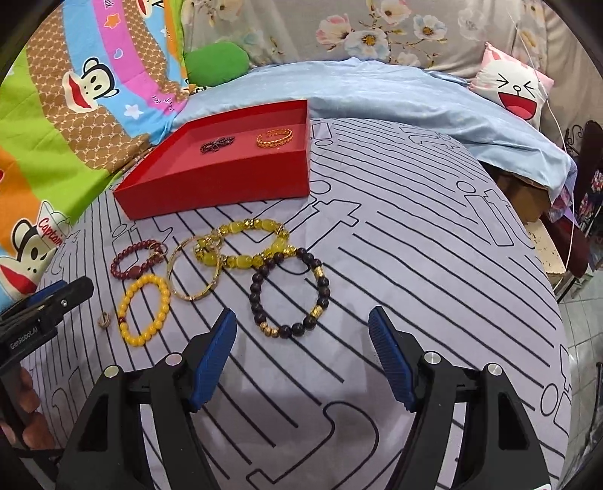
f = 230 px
Depth estimate for the spot at column 447, row 81, please. In millimetres, please.
Answer: about 693 millimetres
How far is it from the red tray near column 210, row 196 over to the spot at column 152, row 296? In millimetres, please.
Answer: about 115 millimetres
Which is at a greater distance from the camera, the red tray near column 210, row 196 or the spot at column 411, row 149?
Answer: the spot at column 411, row 149
Distance of the spot at column 152, row 296 from camera < 70 millimetres? Reply YES or NO.
Answer: NO
Please report the distance between the lens and the spot at column 419, row 211. In millimetres, please.
Answer: about 197 millimetres
